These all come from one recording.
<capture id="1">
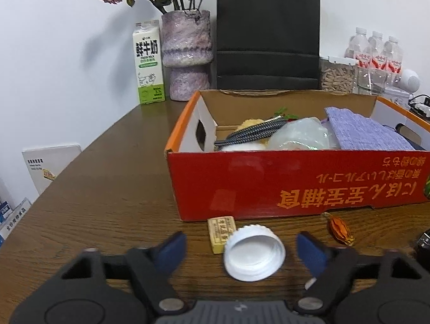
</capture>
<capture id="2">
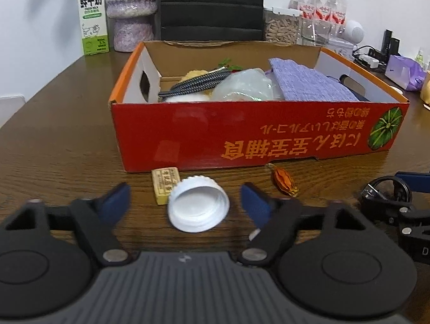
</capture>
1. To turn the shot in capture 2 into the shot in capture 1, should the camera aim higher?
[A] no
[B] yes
[B] yes
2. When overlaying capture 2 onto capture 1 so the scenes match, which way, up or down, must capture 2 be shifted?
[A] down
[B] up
[A] down
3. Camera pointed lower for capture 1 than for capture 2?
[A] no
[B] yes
[A] no
